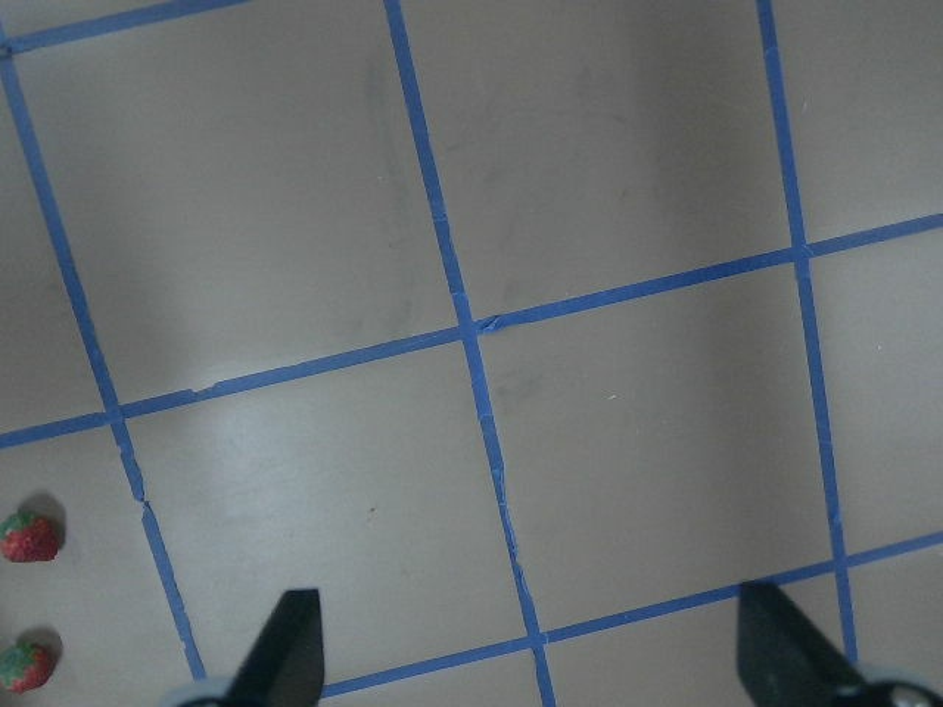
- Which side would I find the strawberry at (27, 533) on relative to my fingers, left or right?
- Left
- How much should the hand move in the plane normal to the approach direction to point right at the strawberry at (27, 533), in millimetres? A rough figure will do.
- Left by 304 millimeters, down by 87 millimeters
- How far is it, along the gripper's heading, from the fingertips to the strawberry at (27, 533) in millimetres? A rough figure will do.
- 269 millimeters
